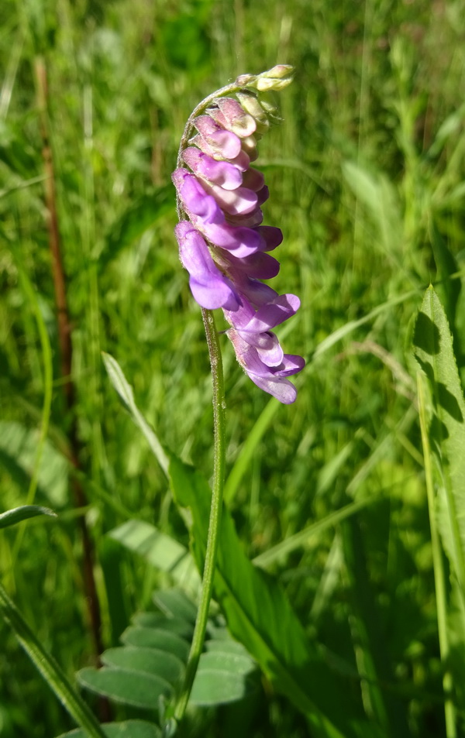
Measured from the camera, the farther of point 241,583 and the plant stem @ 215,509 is point 241,583.
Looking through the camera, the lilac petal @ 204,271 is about 13.2 cm away.
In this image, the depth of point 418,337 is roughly 14.7 cm.
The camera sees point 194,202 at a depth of 13.2 cm.
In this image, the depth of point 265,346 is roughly 13.9 cm.
